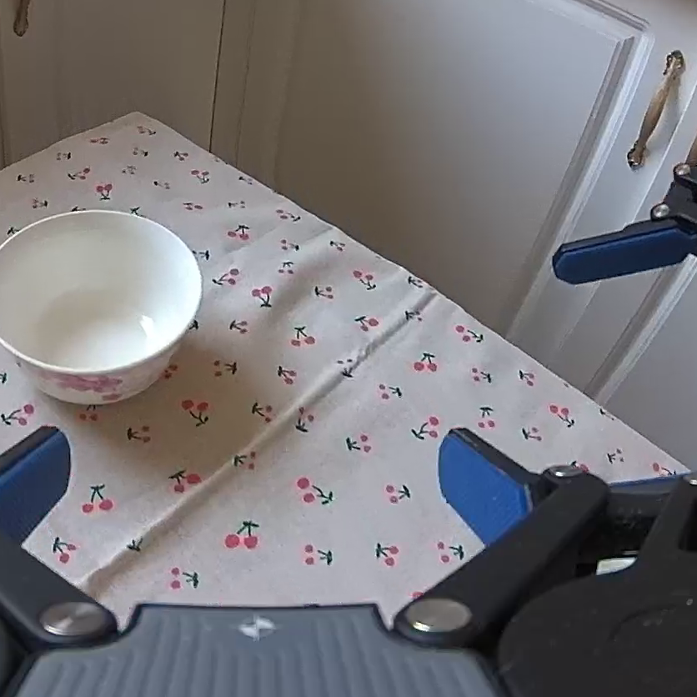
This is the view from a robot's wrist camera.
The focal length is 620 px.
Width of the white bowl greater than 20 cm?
No.
